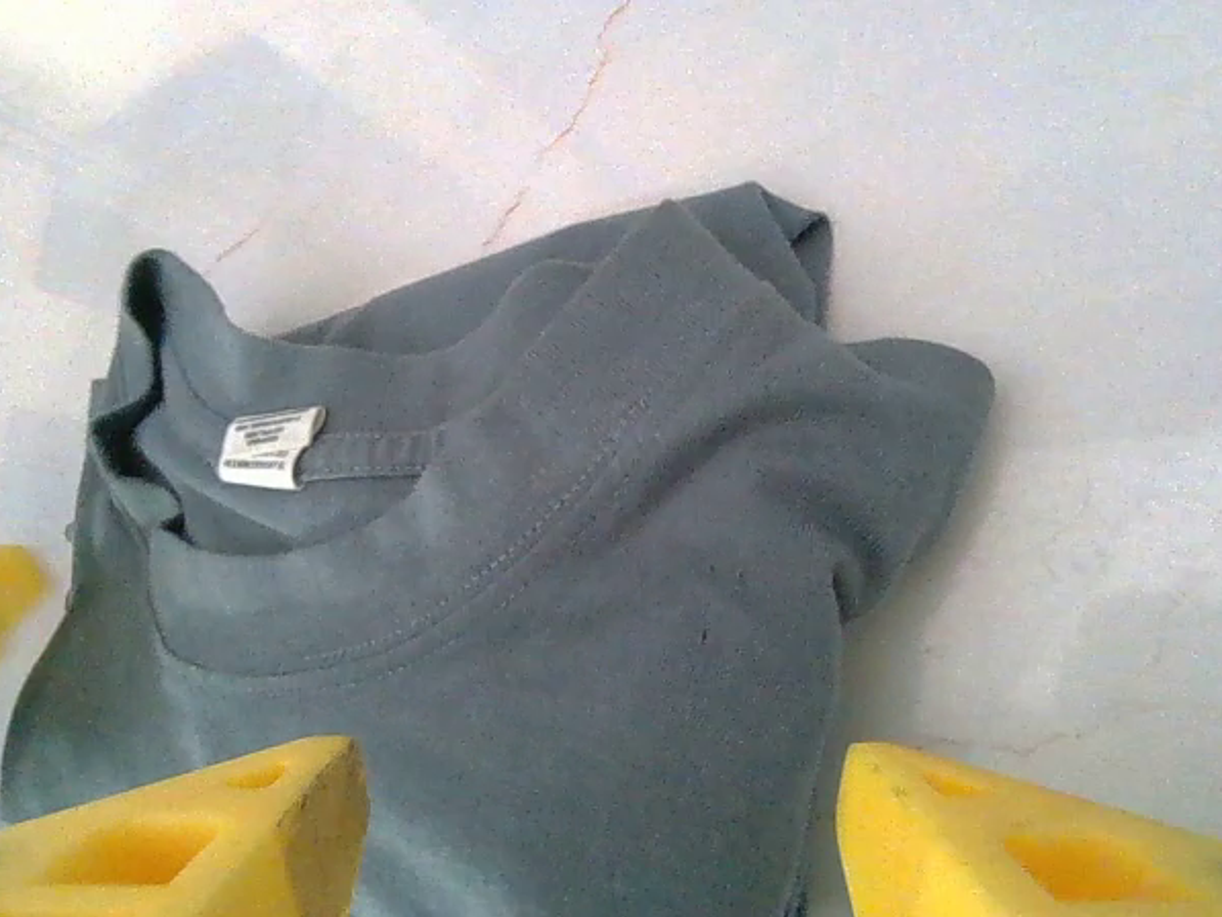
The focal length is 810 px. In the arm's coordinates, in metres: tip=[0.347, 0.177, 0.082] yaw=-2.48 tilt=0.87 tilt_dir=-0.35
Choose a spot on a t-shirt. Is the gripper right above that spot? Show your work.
T-shirt: pixel (553, 676)
Going straight down, the gripper lands at: (718, 758)
Error right in the image ≈ -0.029 m
Error up in the image ≈ 0.012 m
Image right, in the arm's axes = (cos(yaw), sin(yaw)) = (cos(-2.48), sin(-2.48)) = (-0.789, -0.614)
Image up, in the arm's axes = (-sin(yaw), cos(yaw)) = (0.614, -0.789)
Move = error right × image right + error up × image up = -0.029 × (-0.789, -0.614) + 0.012 × (0.614, -0.789) = (0.030, 0.008) m
Goal = tip + move = (0.347, 0.177) + (0.030, 0.008) = (0.377, 0.185) m
Length of the move = √(0.030² + 0.008²) = 0.031 m
Lined up (within 0.02 m)? 0.031 ≥ 0.02, so no
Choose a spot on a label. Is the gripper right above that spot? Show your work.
Label: pixel (271, 445)
Going straight down, the gripper lands at: (718, 758)
Error right in the image ≈ -0.102 m
Error up in the image ≈ 0.062 m
Image right, in the arm's axes = (cos(yaw), sin(yaw)) = (cos(-2.48), sin(-2.48)) = (-0.789, -0.614)
Image up, in the arm's axes = (-sin(yaw), cos(yaw)) = (0.614, -0.789)
Move = error right × image right + error up × image up = -0.102 × (-0.789, -0.614) + 0.062 × (0.614, -0.789) = (0.119, 0.014) m
Goal = tip + move = (0.347, 0.177) + (0.119, 0.014) = (0.466, 0.191) m
Length of the move = √(0.119² + 0.014²) = 0.120 m
Lined up (within 0.02 m)? 0.120 ≥ 0.02, so no
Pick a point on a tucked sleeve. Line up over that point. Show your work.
Tucked sleeve: pixel (903, 449)
Going straight down, the gripper lands at: (718, 758)
Error right in the image ≈ 0.027 m
Error up in the image ≈ 0.049 m
Image right, in the arm's axes = (cos(yaw), sin(yaw)) = (cos(-2.48), sin(-2.48)) = (-0.789, -0.614)
Image up, in the arm's axes = (-sin(yaw), cos(yaw)) = (0.614, -0.789)
Move = error right × image right + error up × image up = 0.027 × (-0.789, -0.614) + 0.049 × (0.614, -0.789) = (0.009, -0.055) m
Goal = tip + move = (0.347, 0.177) + (0.009, -0.055) = (0.356, 0.122) m
Length of the move = √(0.009² + (-0.055)²) = 0.056 m
Lined up before moving (within 0.02 m)? 0.056 ≥ 0.02, so no
